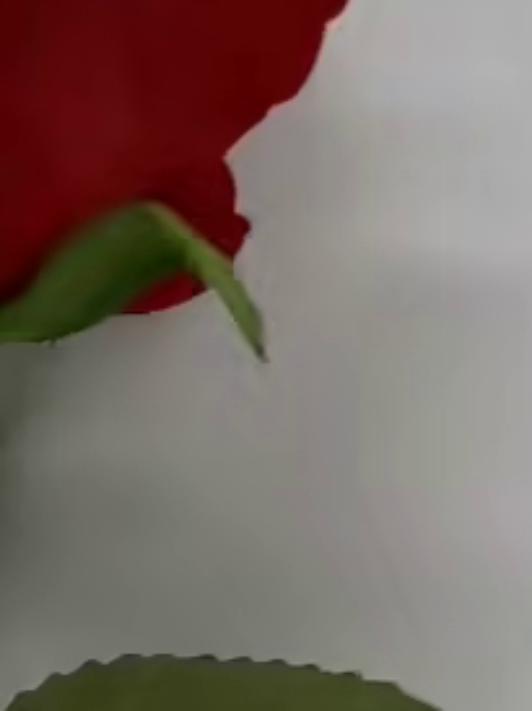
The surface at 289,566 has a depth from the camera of 12 centimeters.
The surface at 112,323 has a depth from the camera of 13 centimeters.
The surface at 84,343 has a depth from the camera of 12 centimeters.
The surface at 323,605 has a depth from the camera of 12 centimeters.
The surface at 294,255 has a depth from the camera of 13 centimeters.
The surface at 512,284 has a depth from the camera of 13 centimeters.
